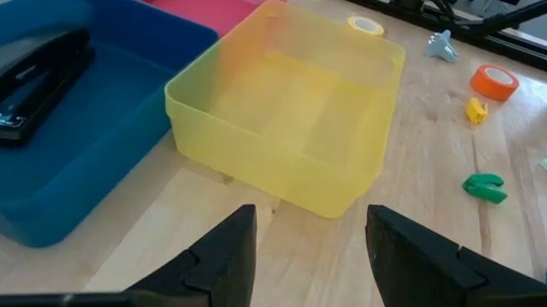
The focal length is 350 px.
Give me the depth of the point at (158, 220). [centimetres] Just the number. 27.3
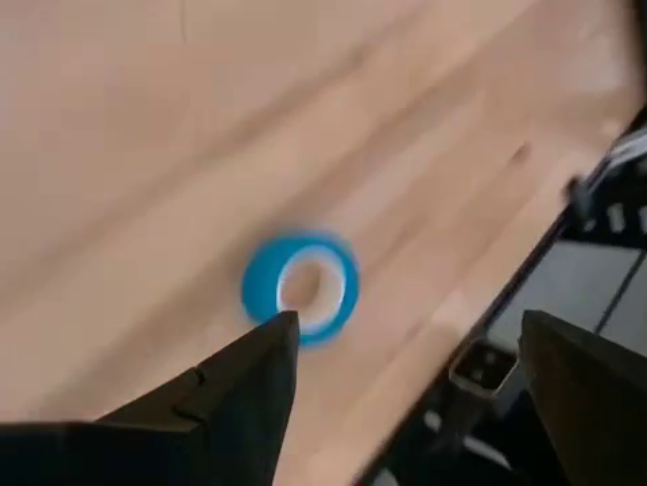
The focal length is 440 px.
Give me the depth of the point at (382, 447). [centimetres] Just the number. 30.8
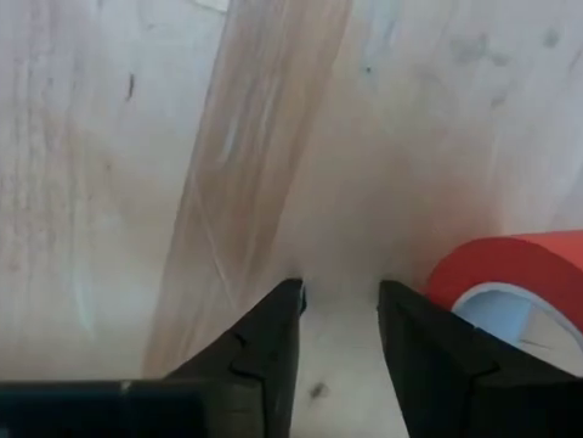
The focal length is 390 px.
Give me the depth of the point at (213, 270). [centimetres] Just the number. 10.1
